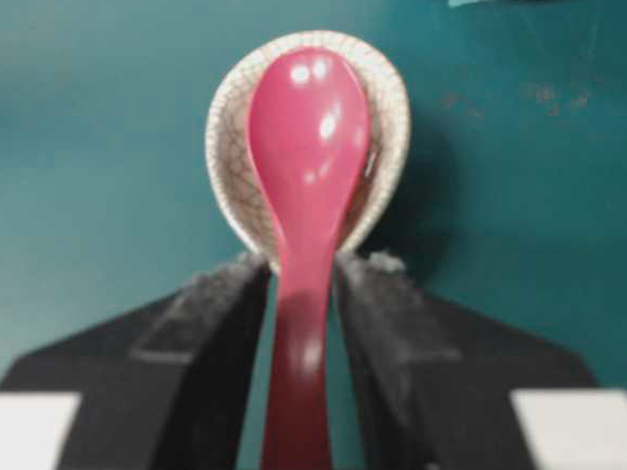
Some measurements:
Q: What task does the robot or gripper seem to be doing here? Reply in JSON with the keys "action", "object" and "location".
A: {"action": "holding, perhaps to place or pick up", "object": "pink spoon", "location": "over a small crackle-patterned dish"}
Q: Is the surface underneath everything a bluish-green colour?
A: Yes, it's bluish-green.
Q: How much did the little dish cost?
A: The photo gives no way to tell what the dish cost.
Q: So how far away from us is the small crackled cream dish at (393, 119) in this picture?
A: 22.0 cm
Q: Which is closer: the surface at (127, 206), the spoon at (307, 193)?
A: The spoon at (307, 193)
